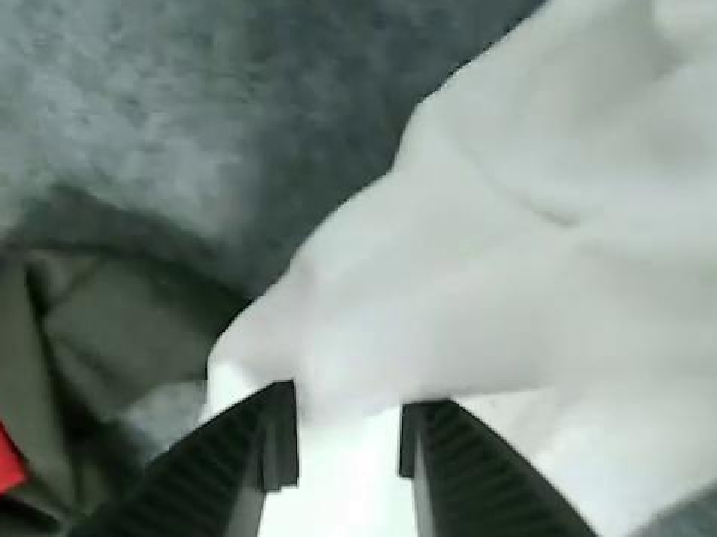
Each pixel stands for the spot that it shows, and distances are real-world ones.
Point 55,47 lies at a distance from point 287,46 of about 2 inches.
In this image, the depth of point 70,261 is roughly 6 inches.
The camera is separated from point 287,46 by 6 inches.
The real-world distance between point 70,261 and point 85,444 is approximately 2 inches.
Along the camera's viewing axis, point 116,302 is 6 inches out.
